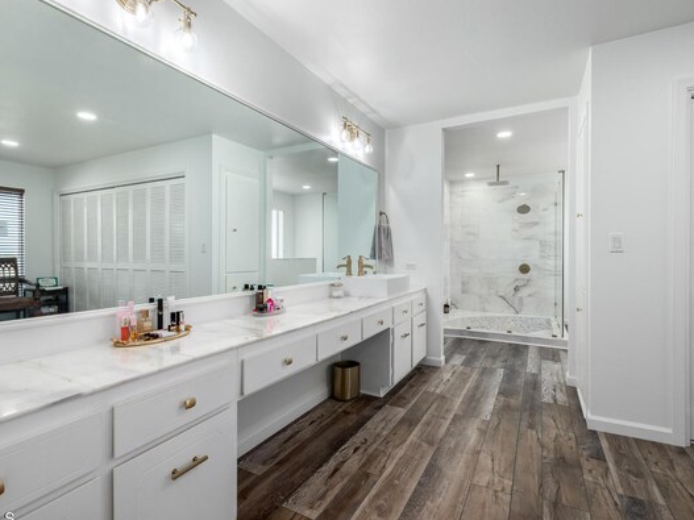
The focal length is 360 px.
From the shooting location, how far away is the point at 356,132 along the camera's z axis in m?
3.12

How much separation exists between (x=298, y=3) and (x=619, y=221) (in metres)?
2.27

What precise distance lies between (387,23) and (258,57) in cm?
76

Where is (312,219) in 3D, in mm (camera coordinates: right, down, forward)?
(-262, -311, 2785)

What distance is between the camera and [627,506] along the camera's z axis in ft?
5.39

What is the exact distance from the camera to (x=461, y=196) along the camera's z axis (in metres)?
6.32

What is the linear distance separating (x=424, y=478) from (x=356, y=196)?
7.55 feet

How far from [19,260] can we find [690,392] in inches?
131

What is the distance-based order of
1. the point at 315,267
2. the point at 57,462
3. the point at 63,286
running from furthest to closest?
1. the point at 315,267
2. the point at 63,286
3. the point at 57,462

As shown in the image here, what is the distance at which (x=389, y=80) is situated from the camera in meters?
2.77

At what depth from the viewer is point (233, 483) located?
1372 millimetres

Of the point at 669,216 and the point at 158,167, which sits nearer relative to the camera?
the point at 158,167

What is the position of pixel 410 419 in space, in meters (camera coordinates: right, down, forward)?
(0.43, 1.09, 2.49)

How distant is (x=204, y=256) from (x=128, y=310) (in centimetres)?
45

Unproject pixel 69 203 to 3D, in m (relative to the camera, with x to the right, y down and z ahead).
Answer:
(-1.00, -0.20, 1.31)

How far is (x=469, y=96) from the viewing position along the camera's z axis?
10.1 feet

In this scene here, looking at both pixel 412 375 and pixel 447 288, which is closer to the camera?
pixel 412 375

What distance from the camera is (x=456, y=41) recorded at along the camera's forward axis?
2.26m

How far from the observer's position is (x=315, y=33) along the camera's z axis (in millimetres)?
2168

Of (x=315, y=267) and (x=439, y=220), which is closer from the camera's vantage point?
(x=315, y=267)

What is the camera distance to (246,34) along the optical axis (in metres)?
2.02

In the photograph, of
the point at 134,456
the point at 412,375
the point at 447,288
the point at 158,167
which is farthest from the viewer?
the point at 447,288

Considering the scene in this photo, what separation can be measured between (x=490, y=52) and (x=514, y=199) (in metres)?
3.98
